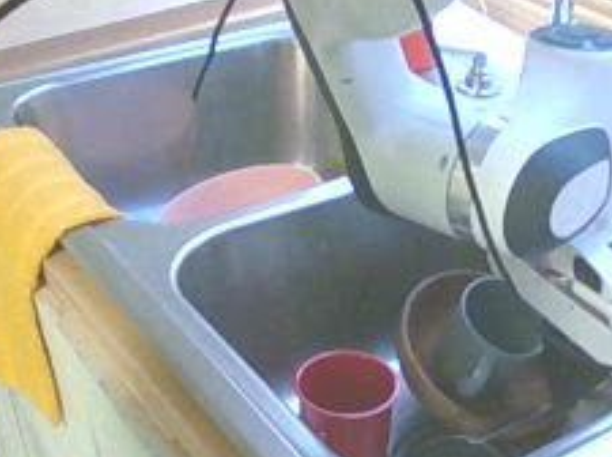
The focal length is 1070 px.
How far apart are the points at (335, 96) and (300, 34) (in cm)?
5.7
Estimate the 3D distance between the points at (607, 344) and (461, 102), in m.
0.222
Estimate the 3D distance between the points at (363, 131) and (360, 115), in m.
0.018
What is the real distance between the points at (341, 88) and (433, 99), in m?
0.083
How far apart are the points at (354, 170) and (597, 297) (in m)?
0.202
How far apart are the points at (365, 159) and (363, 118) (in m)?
0.037
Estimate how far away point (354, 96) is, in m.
0.688
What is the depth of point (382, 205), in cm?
76.1
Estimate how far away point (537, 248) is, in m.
0.706
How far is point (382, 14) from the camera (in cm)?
53.6
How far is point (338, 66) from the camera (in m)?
0.659
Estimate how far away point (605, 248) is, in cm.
78.2
